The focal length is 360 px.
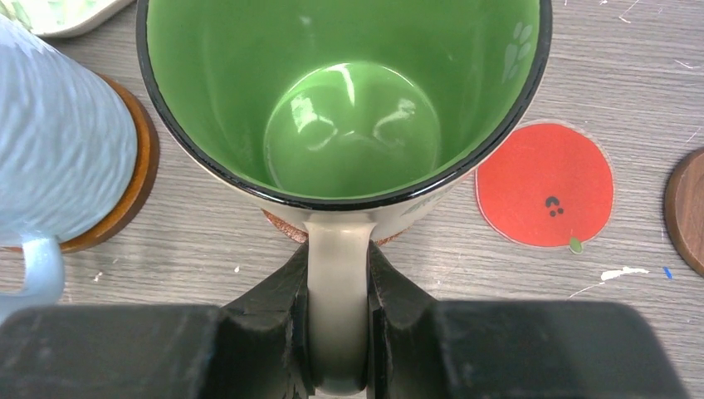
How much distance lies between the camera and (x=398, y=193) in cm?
8.0

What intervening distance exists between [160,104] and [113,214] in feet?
0.471

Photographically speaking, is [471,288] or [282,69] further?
[471,288]

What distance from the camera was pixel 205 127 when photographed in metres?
0.102

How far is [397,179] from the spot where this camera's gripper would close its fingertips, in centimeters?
4.1

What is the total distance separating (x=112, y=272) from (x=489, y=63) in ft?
0.714

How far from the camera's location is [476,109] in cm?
11.9

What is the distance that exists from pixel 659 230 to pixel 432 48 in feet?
0.628

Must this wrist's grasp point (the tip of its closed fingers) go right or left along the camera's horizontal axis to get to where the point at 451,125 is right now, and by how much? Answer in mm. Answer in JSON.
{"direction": "right", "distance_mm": 45}

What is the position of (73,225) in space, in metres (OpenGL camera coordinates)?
(-0.137, -0.011, -0.178)

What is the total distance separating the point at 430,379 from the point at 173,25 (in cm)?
10.7

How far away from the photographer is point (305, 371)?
0.085 meters

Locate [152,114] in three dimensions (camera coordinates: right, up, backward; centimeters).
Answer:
(-11.9, 5.5, -21.8)

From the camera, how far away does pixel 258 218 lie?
0.210 m

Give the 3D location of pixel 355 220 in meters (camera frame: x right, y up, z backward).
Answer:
(0.002, -0.004, -0.088)

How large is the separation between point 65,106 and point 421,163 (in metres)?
0.154

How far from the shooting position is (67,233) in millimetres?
180

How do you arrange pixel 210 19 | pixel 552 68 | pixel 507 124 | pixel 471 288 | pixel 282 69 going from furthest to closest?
pixel 552 68 > pixel 471 288 > pixel 282 69 > pixel 210 19 > pixel 507 124

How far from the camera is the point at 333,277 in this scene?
0.295 feet

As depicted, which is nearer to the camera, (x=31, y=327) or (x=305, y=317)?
(x=31, y=327)

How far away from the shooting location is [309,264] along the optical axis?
0.300ft

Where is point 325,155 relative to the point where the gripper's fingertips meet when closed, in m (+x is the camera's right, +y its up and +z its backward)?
(-0.007, 0.041, -0.019)

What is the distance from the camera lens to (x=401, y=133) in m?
0.166

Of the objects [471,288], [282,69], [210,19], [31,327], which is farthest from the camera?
[471,288]

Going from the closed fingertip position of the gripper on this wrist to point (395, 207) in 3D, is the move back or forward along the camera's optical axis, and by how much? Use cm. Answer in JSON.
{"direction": "back", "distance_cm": 6.6}

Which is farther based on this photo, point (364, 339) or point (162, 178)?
point (162, 178)

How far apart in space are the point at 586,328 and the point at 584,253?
0.715 ft
